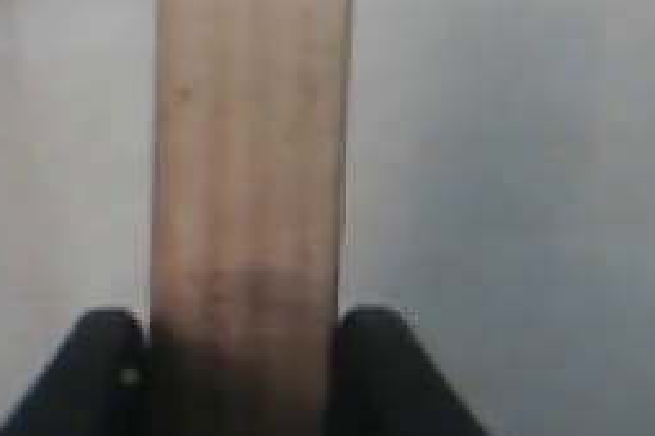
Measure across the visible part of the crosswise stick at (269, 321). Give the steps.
True size: about 1.5 cm
Endpoints: (153, 319), (333, 323)
Size in the image = sqrt((333 - 153)^2 + (323 - 319)^2) = 180 px
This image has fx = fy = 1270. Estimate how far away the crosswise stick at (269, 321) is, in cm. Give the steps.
Distance = focal length * true size / size in the image = 1270 * 1.5 / 180 = 10.6 cm
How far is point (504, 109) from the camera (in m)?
0.207
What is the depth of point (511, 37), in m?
0.208
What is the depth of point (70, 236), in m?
0.189
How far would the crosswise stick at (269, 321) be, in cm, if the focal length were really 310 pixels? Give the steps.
Distance = focal length * true size / size in the image = 310 * 1.5 / 180 = 2.6 cm
